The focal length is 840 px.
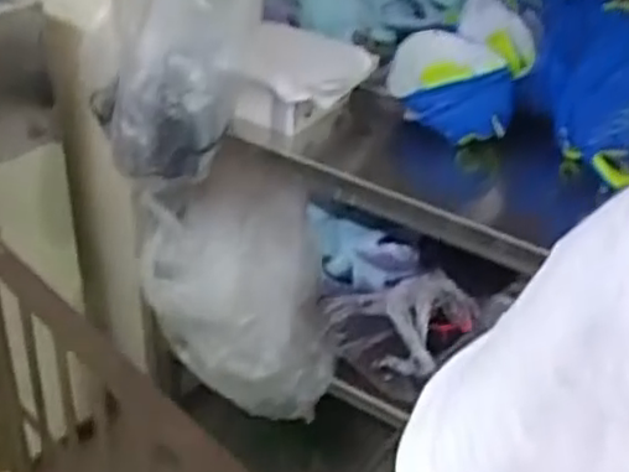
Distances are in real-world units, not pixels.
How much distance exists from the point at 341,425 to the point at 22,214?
2.314ft

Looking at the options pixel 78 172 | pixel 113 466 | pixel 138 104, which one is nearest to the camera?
pixel 113 466

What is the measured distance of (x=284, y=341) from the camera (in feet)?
4.683

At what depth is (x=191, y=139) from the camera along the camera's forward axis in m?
1.249

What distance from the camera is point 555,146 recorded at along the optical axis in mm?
1306

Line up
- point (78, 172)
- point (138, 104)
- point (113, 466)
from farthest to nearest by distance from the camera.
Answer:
point (78, 172), point (138, 104), point (113, 466)

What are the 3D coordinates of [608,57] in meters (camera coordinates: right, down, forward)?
(0.459, -0.279, 1.281)

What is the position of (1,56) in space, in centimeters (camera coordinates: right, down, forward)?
(-48.9, -28.2, 135.4)

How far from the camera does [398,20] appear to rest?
1.517 metres

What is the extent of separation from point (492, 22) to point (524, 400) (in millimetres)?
1174

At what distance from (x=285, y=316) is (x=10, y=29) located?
61.8 centimetres

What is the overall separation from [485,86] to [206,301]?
1.819 ft

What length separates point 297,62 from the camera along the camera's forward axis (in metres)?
1.224

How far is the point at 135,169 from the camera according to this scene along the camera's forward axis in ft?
4.310

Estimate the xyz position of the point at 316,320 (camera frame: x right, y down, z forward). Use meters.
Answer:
(0.003, 0.141, 1.411)

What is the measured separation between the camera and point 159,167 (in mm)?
1269

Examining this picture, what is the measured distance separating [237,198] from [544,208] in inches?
19.94

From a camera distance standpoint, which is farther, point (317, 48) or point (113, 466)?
point (317, 48)

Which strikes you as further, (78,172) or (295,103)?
(78,172)

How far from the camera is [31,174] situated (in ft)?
4.403

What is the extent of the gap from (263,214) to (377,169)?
0.195 m

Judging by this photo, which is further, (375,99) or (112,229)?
(112,229)

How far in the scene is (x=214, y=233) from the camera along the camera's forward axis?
1.437 m
